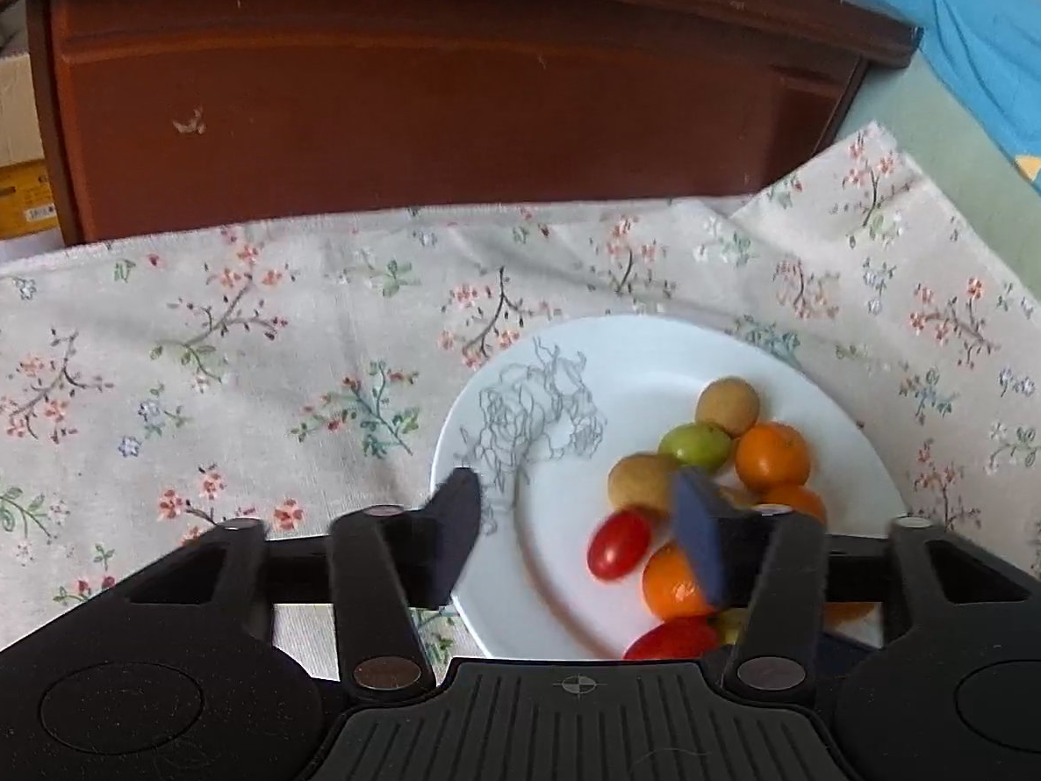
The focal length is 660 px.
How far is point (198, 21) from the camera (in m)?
0.204
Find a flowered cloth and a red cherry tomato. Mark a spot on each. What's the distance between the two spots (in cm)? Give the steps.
Flowered cloth: at (75, 413), depth ~ 20.3 cm
Red cherry tomato: at (621, 544), depth ~ 21.6 cm
Offset in the image plane ~ 21.9 cm
Depth offset = 21.6 - 20.3 = 1.3 cm
Distance = sqrt(offset in the image plane**2 + depth offset**2) = sqrt(21.9**2 + 1.3**2) = 21.9 cm
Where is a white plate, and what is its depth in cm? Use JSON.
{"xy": [577, 397], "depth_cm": 27.7}
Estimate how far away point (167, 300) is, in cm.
25.1
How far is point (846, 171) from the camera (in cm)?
36.7
